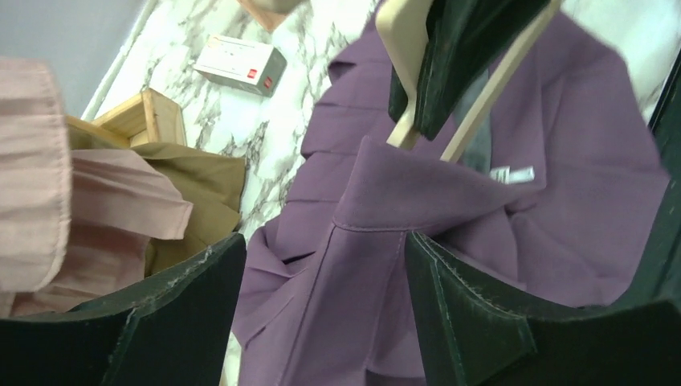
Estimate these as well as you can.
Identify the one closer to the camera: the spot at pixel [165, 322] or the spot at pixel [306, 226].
the spot at pixel [165, 322]
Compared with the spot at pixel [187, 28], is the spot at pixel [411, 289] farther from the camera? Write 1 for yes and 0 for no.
0
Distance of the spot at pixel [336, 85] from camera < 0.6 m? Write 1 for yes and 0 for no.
1
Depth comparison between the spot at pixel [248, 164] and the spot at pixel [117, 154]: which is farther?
the spot at pixel [248, 164]
